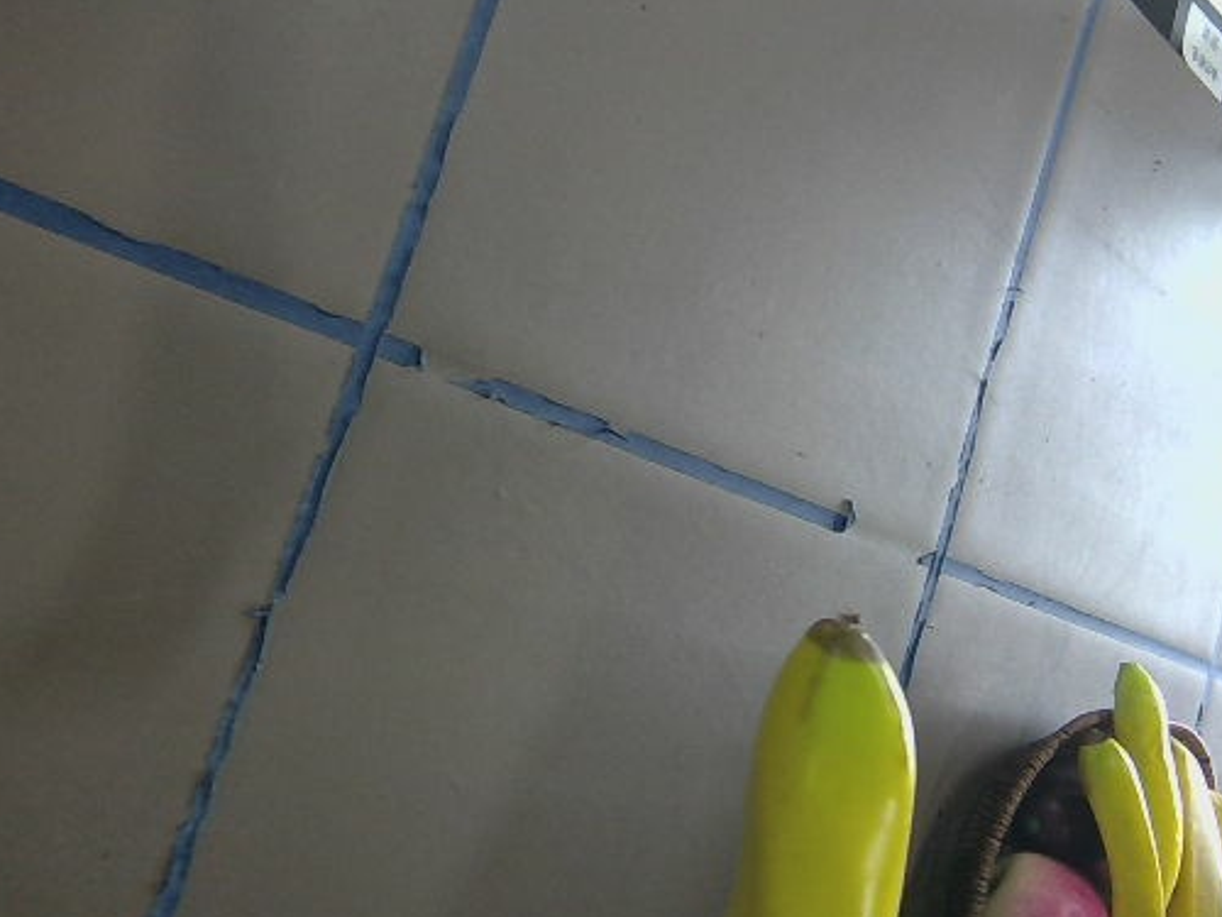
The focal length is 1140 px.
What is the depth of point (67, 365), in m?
0.378
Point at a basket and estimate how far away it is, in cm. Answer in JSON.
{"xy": [986, 825], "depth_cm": 68.3}
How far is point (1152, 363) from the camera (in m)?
0.824
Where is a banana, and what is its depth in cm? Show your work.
Position in the image: (829, 800)
Endpoints: (750, 786), (910, 820)
Size in pixels = sqrt((910 - 750)^2 + (820 - 786)^2) = 164 px
Actual size: about 3.8 cm
Distance from the camera = focal length * actual size / size in pixels = 1140 * 3.8 / 164 = 26.4 cm
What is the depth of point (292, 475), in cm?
43.0
